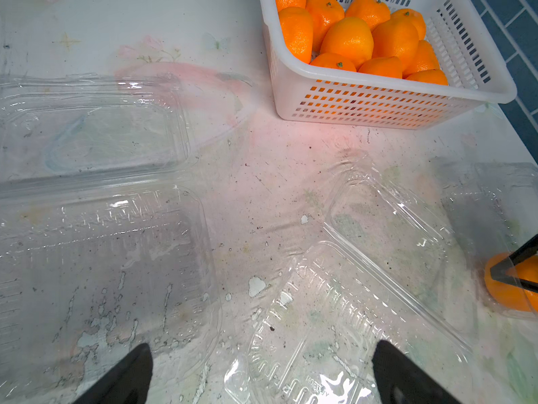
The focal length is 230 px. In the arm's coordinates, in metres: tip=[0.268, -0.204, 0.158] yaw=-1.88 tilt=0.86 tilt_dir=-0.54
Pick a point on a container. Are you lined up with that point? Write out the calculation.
Container: at (80, 258)
Spot straight below the gripper: (224, 323)
Offset right in the image ≈ -0.141 m
Offset up in the image ≈ 0.056 m
Image right, in the arm's axes = (cos(yaw), sin(yaw)) = (cos(-1.88), sin(-1.88)) = (-0.304, -0.953)
Image up, in the arm's axes = (-sin(yaw), cos(yaw)) = (0.953, -0.304)
Move = offset right * image right + offset up * image up = -0.141 * (-0.304, -0.953) + 0.056 * (0.953, -0.304) = (0.096, 0.117) m
New position = tip + move = (0.268, -0.204) + (0.096, 0.117) = (0.364, -0.087) m
Distance to move = sqrt(0.096^2 + 0.117^2) = 0.151 m
Lined up (within 0.02 m)? 0.151 >= 0.02, so no
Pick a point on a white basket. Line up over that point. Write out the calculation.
White basket: at (318, 94)
Spot straight below the gripper: (224, 323)
Offset right in the image ≈ 0.088 m
Offset up in the image ≈ 0.231 m
Image right, in the arm's axes = (cos(yaw), sin(yaw)) = (cos(-1.88), sin(-1.88)) = (-0.304, -0.953)
Image up, in the arm's axes = (-sin(yaw), cos(yaw)) = (0.953, -0.304)
Move = offset right * image right + offset up * image up = 0.088 * (-0.304, -0.953) + 0.231 * (0.953, -0.304) = (0.193, -0.154) m
New position = tip + move = (0.268, -0.204) + (0.193, -0.154) = (0.461, -0.358) m
Distance to move = sqrt(0.193^2 + (-0.154)^2) = 0.247 m
Lined up before the move (within 0.02 m)? 0.247 >= 0.02, so no
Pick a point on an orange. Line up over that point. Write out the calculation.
Orange: at (347, 41)
Spot straight below the gripper: (224, 323)
Offset right in the image ≈ 0.135 m
Offset up in the image ≈ 0.321 m
Image right, in the arm's axes = (cos(yaw), sin(yaw)) = (cos(-1.88), sin(-1.88)) = (-0.304, -0.953)
Image up, in the arm's axes = (-sin(yaw), cos(yaw)) = (0.953, -0.304)
Move = offset right * image right + offset up * image up = 0.135 * (-0.304, -0.953) + 0.321 * (0.953, -0.304) = (0.265, -0.226) m
New position = tip + move = (0.268, -0.204) + (0.265, -0.226) = (0.533, -0.430) m
Distance to move = sqrt(0.265^2 + (-0.226)^2) = 0.348 m
Lined up before the move (within 0.02 m)? 0.348 >= 0.02, so no
